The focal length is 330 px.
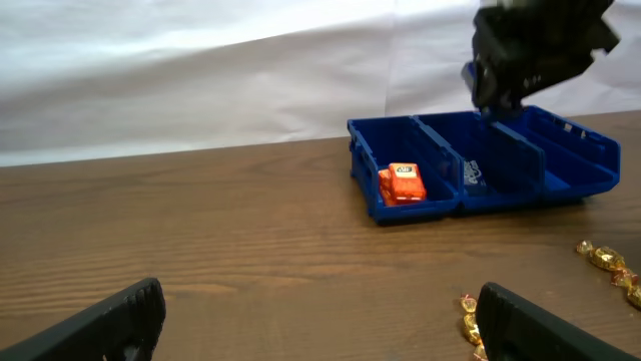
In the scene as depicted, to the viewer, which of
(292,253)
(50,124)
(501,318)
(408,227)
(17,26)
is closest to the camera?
(501,318)

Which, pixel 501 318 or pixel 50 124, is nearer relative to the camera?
pixel 501 318

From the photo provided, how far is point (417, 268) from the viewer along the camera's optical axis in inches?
13.18

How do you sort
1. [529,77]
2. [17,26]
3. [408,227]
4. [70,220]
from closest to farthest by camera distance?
[529,77] → [408,227] → [70,220] → [17,26]

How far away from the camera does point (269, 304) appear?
305 mm

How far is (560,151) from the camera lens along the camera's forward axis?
1.451ft

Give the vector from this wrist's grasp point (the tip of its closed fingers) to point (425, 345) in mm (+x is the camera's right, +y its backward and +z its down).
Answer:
(90, -166, 97)

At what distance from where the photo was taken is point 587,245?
1.127ft

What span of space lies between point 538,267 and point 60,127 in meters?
0.745

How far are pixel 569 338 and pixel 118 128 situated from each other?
26.40 inches

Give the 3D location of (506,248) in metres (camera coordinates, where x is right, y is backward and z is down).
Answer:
(0.210, -0.351, 0.073)

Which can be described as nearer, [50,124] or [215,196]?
[215,196]

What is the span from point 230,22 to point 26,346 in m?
0.538

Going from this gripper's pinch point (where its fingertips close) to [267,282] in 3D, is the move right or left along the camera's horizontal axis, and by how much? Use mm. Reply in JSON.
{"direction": "left", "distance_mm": 47}

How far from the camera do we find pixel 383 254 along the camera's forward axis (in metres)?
0.355

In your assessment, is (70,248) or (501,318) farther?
(70,248)

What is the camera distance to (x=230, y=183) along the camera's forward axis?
502mm

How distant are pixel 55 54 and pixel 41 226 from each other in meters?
0.282

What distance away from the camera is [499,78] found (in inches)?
11.52

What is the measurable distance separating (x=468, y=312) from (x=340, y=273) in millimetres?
122

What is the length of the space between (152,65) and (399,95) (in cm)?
42.9

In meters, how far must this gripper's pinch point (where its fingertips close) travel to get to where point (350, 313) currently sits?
0.215

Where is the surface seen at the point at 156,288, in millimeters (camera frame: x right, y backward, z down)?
(-47, -97, 32)

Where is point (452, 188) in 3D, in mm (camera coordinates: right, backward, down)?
(161, -377, 8)

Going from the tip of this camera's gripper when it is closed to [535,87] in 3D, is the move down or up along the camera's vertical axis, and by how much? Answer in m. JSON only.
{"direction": "up", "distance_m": 0.125}

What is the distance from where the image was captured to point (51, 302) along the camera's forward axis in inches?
12.48

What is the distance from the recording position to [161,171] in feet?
1.790
